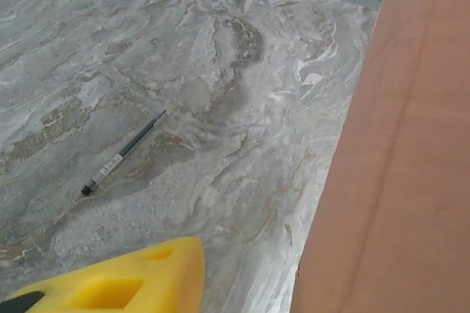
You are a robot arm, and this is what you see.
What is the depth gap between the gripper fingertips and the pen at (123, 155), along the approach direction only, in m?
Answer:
about 0.277 m
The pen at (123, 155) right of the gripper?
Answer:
no
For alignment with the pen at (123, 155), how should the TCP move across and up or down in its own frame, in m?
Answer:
0.173 m left, then 0.139 m down
